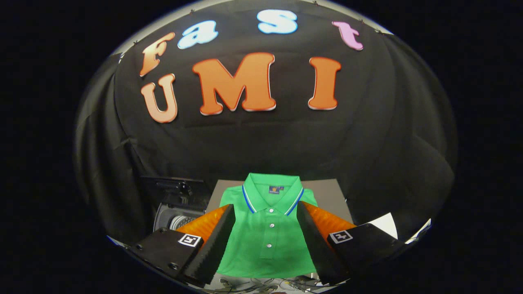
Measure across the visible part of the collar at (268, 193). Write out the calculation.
Real size ≈ 15.2 cm
Edge pixels: (242, 192), (301, 196)
Size in pixels = √((301 − 242)² + (196 − 192)²) = 59 px
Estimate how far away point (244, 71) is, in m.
0.458
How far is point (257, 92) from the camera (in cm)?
52.0
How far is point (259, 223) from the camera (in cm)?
26.5
